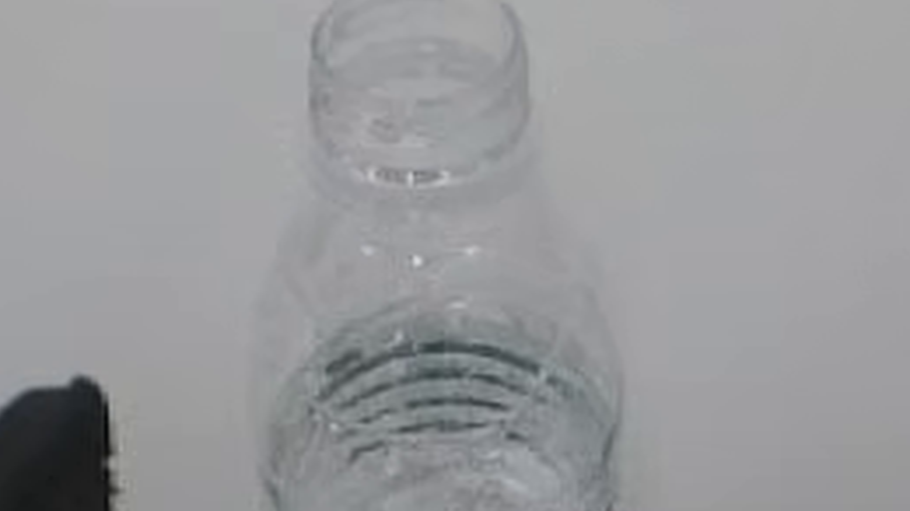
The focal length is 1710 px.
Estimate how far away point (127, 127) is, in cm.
47.2
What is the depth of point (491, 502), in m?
0.261
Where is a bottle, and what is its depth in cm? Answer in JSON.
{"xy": [435, 369], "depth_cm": 25.4}
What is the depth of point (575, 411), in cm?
26.6
